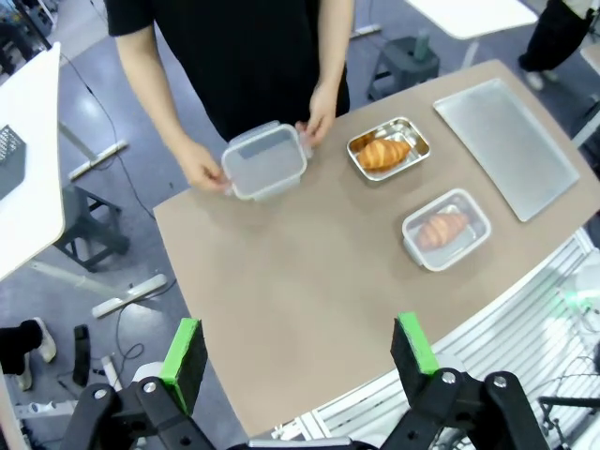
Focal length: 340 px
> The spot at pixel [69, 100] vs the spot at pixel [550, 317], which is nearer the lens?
The spot at pixel [550, 317].
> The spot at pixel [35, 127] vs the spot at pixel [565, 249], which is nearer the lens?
The spot at pixel [565, 249].
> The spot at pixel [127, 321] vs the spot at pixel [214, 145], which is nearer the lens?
The spot at pixel [127, 321].
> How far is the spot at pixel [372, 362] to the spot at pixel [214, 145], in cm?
165.6 centimetres.
